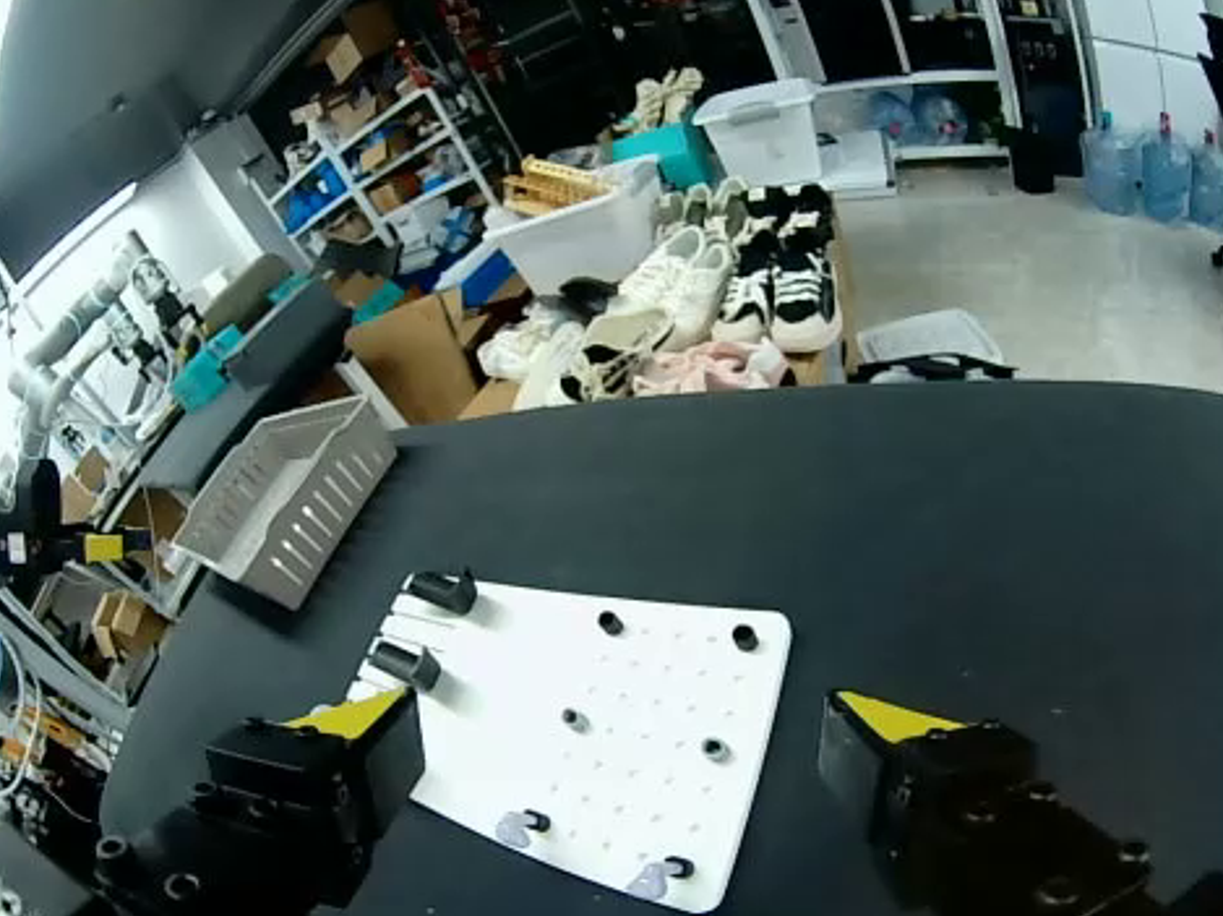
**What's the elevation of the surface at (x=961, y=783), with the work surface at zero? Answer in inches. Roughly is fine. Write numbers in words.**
Seven inches

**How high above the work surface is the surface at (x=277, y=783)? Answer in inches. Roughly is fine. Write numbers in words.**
Nine inches

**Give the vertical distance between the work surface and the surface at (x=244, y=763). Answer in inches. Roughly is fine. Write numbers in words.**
Nine inches

